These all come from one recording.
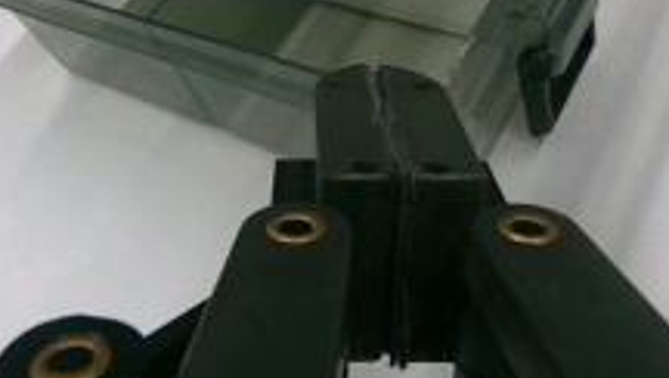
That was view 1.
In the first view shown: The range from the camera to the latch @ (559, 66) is 12.3 cm.
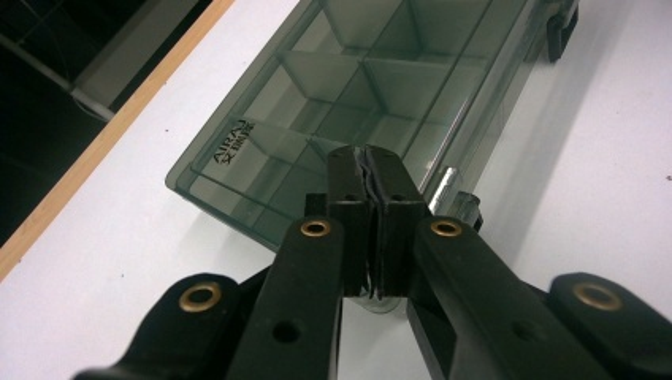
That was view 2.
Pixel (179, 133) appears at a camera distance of 28.4 cm.
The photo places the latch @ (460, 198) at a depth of 12.1 cm.
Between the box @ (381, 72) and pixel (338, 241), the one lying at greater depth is the box @ (381, 72).
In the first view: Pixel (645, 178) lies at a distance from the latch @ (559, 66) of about 3.1 cm.
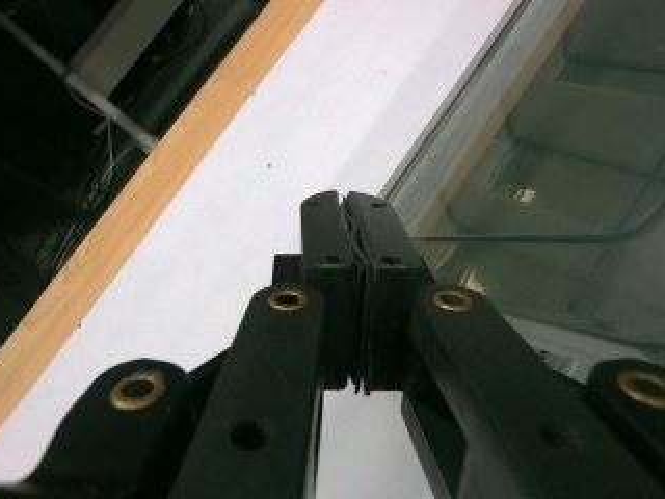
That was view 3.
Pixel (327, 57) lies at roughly 30.3 cm from the camera.
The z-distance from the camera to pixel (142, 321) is 27.1 cm.
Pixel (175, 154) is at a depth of 37.1 cm.
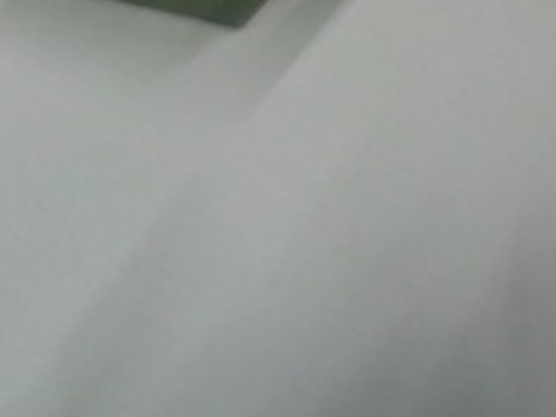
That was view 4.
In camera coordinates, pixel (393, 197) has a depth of 15.8 cm.
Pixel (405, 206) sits 15.6 cm from the camera.
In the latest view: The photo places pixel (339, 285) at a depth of 14.9 cm.
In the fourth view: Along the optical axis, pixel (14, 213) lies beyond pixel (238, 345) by 4.3 cm.
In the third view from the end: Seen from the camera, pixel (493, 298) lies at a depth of 5.7 cm.
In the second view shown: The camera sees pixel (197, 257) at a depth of 20.9 cm.
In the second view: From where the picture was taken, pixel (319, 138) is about 15.0 cm away.
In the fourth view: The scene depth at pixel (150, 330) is 15.5 cm.
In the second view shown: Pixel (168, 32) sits 161.0 cm from the camera.
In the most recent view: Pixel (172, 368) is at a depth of 14.8 cm.
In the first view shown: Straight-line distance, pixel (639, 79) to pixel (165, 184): 11.2 cm.
